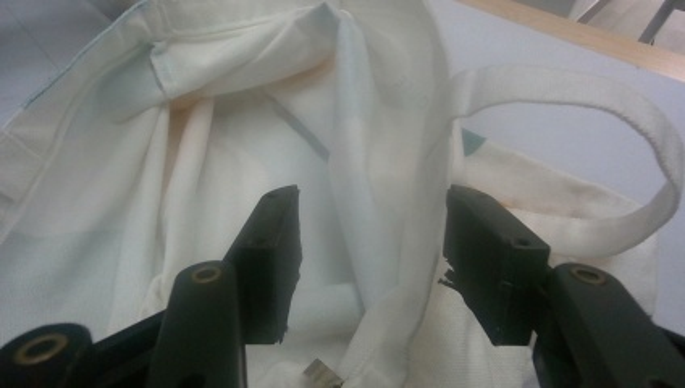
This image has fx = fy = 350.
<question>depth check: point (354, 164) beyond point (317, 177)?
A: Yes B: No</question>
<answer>B</answer>
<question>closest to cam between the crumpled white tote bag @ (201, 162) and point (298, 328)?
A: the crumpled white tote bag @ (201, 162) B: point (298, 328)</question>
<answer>B</answer>
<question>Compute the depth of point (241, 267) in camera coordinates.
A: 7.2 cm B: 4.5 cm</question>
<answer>A</answer>
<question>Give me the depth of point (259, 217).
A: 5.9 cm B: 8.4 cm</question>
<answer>B</answer>
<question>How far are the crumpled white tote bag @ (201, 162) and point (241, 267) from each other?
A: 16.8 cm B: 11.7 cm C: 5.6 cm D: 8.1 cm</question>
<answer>A</answer>
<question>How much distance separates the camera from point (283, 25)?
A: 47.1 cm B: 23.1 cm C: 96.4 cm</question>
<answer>B</answer>
